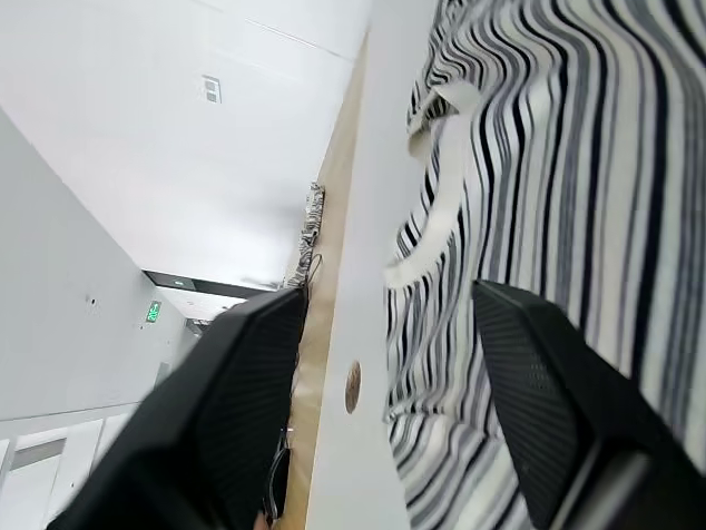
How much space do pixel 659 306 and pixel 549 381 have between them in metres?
0.061

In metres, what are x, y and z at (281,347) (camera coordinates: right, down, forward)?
(-0.017, 0.020, 0.081)

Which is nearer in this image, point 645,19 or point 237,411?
point 237,411

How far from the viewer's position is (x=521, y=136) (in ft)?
0.498

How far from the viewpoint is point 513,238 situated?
0.142 m

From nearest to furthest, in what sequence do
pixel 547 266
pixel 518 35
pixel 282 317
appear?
pixel 282 317 → pixel 547 266 → pixel 518 35

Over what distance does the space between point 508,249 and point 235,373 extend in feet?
0.403

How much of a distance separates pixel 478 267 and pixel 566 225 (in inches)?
1.78

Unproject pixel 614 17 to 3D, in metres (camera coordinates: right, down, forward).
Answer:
(0.093, -0.088, 0.119)

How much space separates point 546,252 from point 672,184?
4.1 centimetres

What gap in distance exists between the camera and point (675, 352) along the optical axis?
85mm

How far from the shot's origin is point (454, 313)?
16.6 cm

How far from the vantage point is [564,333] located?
63mm

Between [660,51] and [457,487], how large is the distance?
171mm

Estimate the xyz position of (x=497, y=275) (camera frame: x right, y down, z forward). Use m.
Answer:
(0.063, 0.005, 0.145)

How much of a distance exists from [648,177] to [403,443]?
165mm

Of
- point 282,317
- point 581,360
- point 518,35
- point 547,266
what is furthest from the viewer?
point 518,35

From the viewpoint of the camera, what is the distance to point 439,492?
14.5cm

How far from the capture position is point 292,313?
88mm

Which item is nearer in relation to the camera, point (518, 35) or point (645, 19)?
point (645, 19)

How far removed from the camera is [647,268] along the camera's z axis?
0.094 meters

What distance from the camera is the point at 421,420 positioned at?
173mm

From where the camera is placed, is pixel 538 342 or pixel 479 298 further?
pixel 479 298
